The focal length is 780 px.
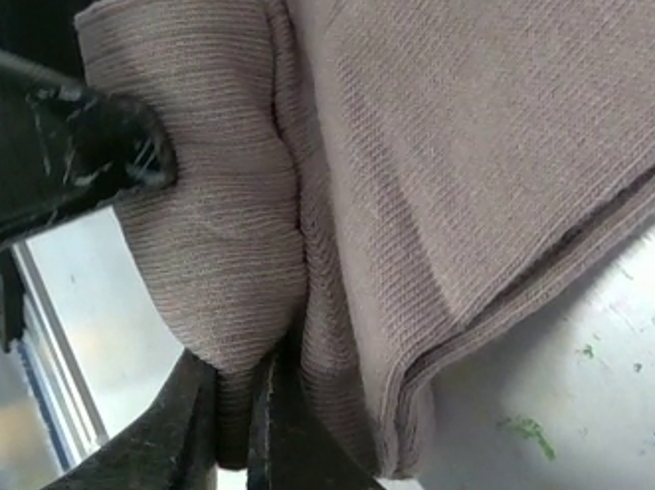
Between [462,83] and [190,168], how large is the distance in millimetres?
47

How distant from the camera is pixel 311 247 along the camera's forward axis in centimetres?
13.0

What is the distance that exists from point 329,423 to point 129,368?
16.3 centimetres

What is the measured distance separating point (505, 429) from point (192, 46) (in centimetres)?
7.6

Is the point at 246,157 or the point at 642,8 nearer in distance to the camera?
the point at 642,8

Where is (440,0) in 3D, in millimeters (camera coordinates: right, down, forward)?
(14, -31, 101)

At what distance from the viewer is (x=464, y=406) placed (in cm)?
12.5

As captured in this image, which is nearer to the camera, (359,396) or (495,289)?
(495,289)

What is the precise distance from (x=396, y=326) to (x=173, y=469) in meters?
0.038

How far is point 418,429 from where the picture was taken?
121mm

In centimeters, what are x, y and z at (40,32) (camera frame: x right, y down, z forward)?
(-6.0, -4.4, 15.9)

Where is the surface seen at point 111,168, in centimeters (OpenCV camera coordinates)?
(-3.3, -1.2, 11.7)

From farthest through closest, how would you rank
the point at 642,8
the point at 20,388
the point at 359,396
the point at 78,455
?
1. the point at 20,388
2. the point at 78,455
3. the point at 359,396
4. the point at 642,8

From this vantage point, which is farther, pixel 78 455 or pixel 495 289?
pixel 78 455

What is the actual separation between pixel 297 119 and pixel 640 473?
0.074 meters

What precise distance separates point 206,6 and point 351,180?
3.7 centimetres

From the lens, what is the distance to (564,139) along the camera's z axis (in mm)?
91

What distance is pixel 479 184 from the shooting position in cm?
10.0

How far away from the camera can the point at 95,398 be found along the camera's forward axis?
1.063 feet

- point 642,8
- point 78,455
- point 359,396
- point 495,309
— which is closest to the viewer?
point 642,8

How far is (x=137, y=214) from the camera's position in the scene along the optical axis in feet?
0.422

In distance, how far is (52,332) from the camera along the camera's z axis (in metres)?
0.355

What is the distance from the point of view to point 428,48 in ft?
0.339
